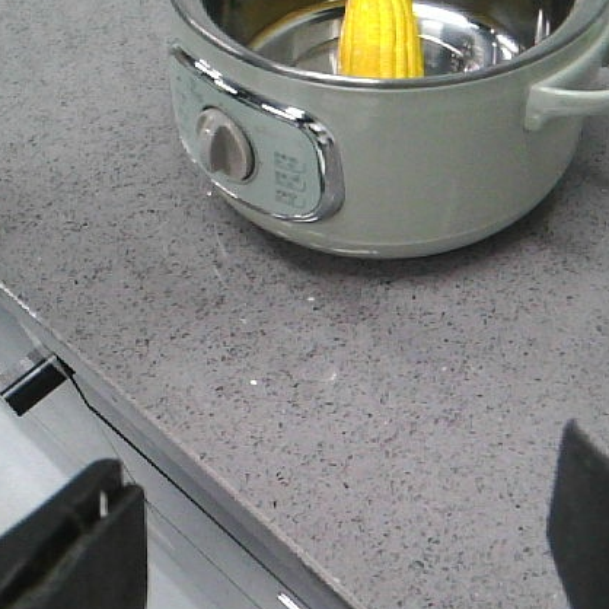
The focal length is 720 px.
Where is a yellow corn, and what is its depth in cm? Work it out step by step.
Location: (380, 28)
Edge pixels: (341, 28), (417, 28)
Apparent size = 417 - 341 = 76 px
Real size ≈ 4.4 cm
Depth = focal length × real size / apparent size = 720 × 4.4 / 76 = 41.7 cm
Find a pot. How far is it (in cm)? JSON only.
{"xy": [407, 182], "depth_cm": 35.5}
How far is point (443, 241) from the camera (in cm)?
39.2
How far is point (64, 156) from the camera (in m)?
0.493
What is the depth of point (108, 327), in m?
0.405
